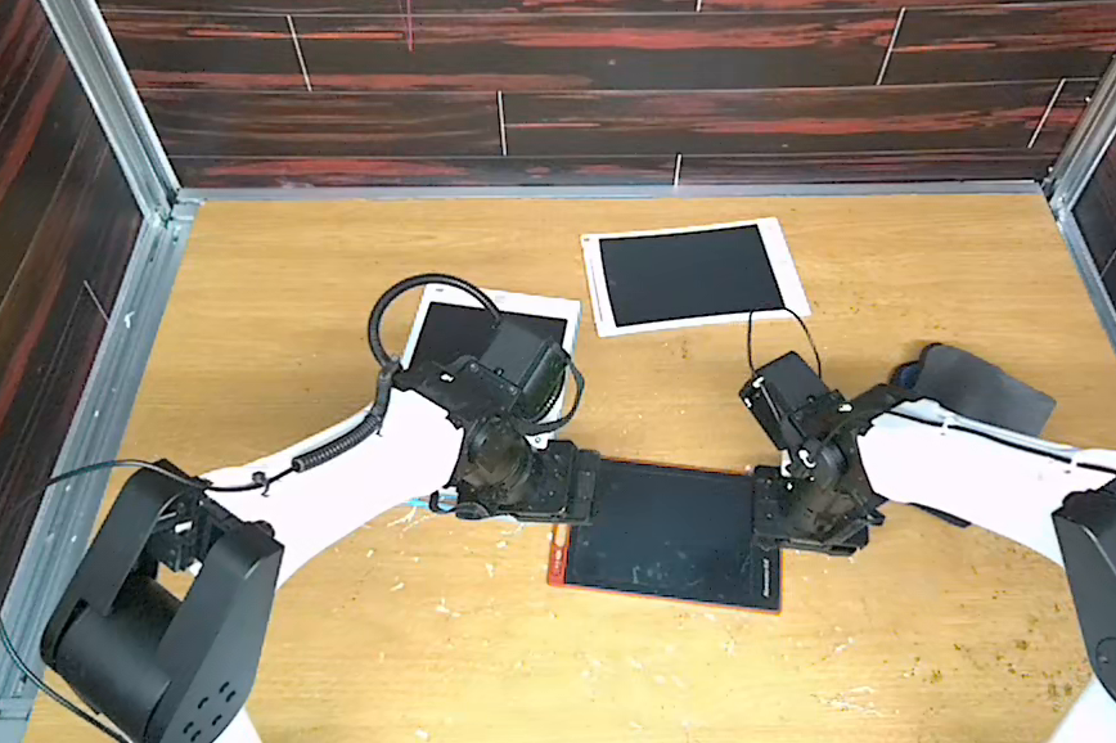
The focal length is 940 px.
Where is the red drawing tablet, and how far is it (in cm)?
(678, 540), 90.9 cm
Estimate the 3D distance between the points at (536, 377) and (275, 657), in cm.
38.2
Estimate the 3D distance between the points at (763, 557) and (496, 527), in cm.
26.1
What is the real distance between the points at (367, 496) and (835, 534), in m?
0.453
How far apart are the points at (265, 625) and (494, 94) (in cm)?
76.0
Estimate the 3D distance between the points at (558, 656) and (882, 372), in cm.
47.1
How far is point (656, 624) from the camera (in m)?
0.879
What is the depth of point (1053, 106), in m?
1.159
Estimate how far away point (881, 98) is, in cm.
114.2
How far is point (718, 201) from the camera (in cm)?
123.1
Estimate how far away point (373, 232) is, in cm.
119.6
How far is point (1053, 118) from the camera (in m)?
1.177
